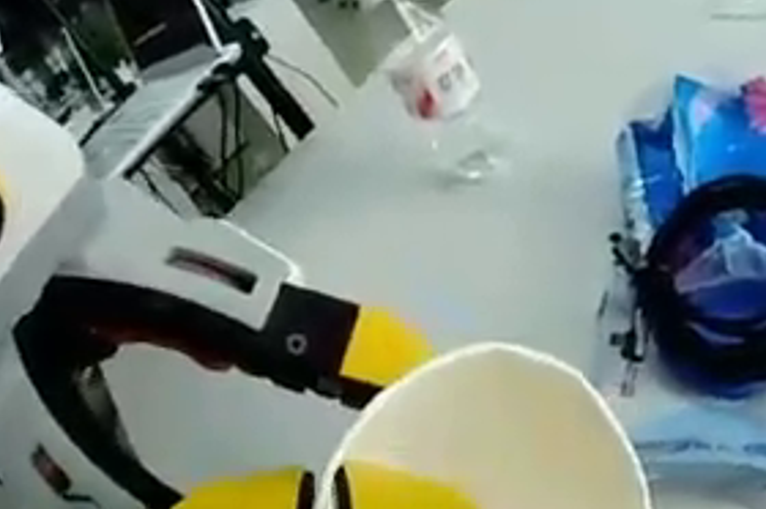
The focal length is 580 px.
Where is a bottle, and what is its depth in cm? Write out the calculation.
Position in the image: (433, 80)
Endpoints: (403, 106), (473, 68)
Apparent size = sqrt((473 - 403)**2 + (106 - 68)**2) = 80 px
Actual size ~ 5.8 cm
Distance = focal length * actual size / apparent size = 580 * 5.8 / 80 = 42.0 cm
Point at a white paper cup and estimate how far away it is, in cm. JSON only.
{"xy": [502, 422], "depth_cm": 10.9}
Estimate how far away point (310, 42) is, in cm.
213.6
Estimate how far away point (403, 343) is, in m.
0.14
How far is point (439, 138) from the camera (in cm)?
41.9
